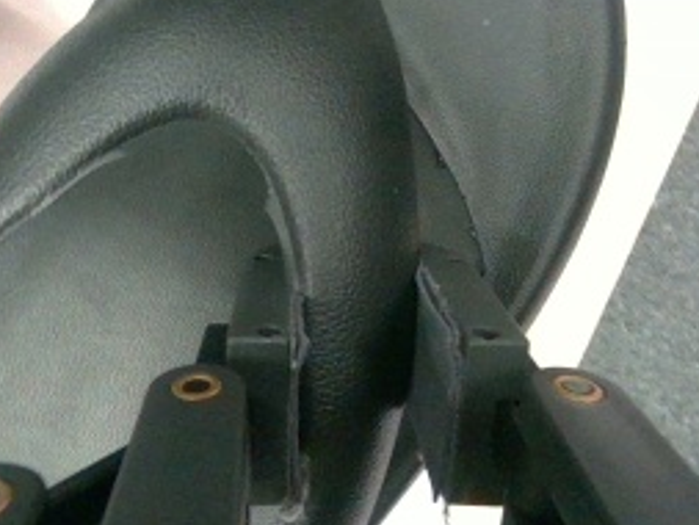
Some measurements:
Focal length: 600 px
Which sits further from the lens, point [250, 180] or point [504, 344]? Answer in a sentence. Measured from the camera, the farther of point [504, 344] and point [250, 180] is point [250, 180].
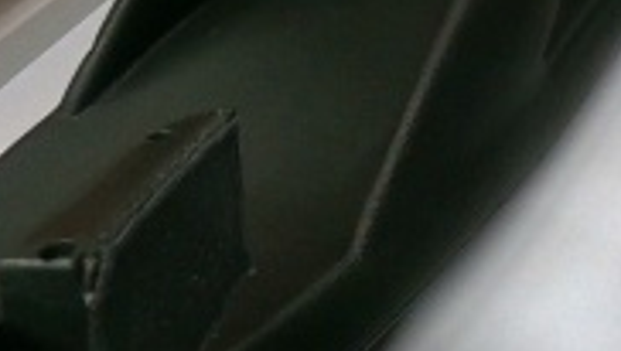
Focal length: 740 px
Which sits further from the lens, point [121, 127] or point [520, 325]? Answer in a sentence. Measured from the camera, the farther of point [520, 325] and point [121, 127] is point [121, 127].
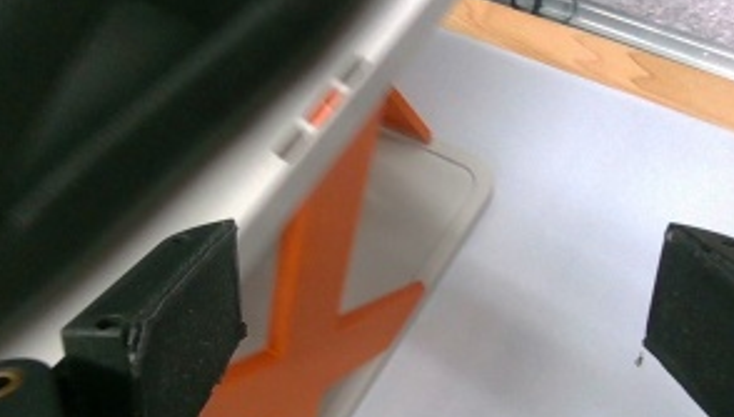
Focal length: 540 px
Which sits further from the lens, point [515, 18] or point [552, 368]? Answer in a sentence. Measured from the camera, the farther of point [552, 368] and point [515, 18] is point [515, 18].
